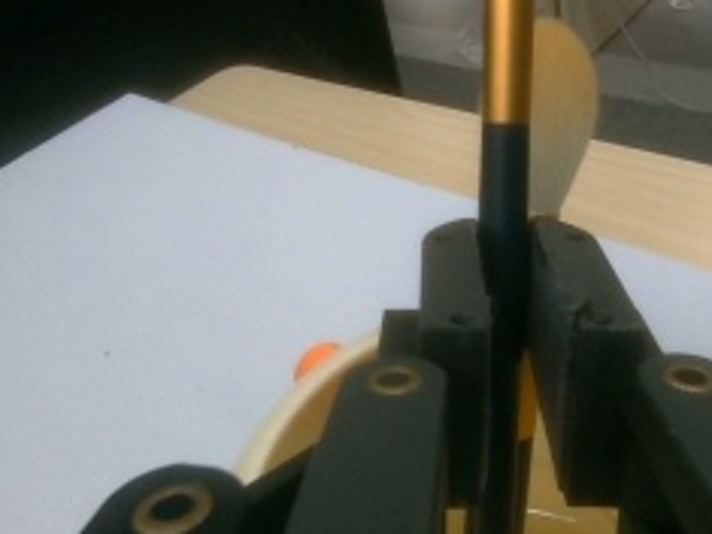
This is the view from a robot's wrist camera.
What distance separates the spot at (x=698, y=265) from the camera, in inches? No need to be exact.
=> 11
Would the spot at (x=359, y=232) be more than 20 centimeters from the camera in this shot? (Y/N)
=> Y
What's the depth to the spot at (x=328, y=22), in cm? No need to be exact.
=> 129
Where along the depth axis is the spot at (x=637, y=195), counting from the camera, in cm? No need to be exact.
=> 33
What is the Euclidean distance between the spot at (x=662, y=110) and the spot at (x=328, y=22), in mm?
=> 766
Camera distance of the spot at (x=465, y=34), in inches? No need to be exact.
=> 72
